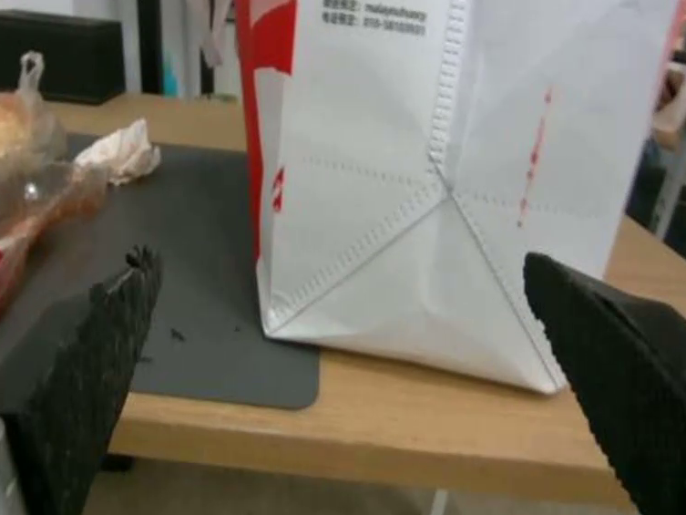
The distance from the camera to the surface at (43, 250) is 0.36 meters.
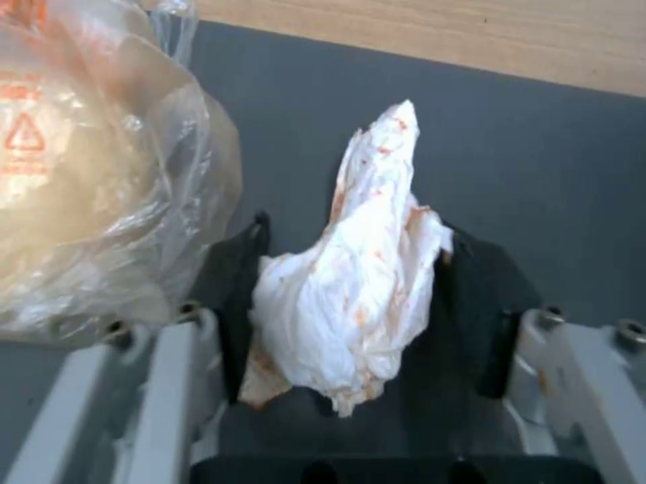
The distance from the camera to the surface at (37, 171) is 0.08 meters.
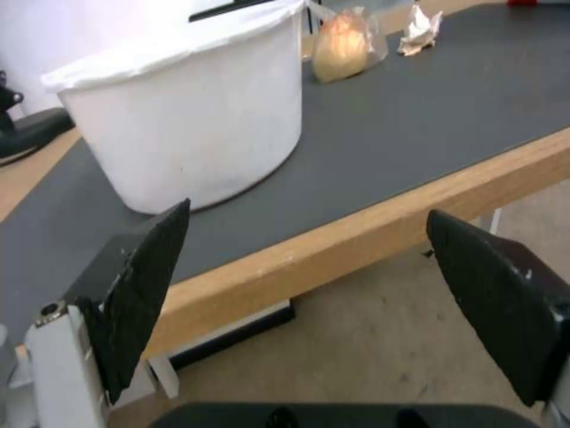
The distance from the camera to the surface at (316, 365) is 0.97 meters.
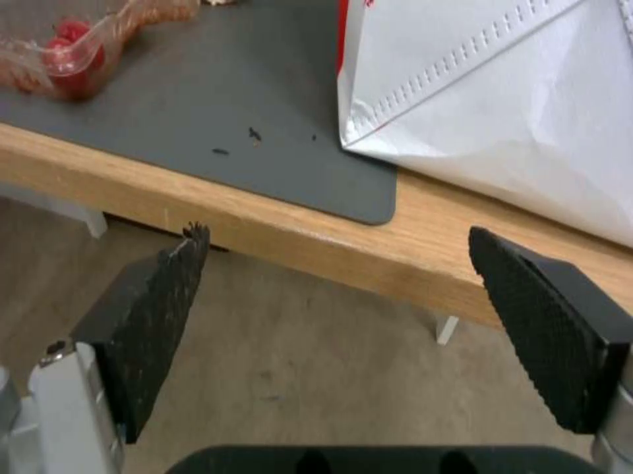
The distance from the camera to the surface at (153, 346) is 0.09 meters.
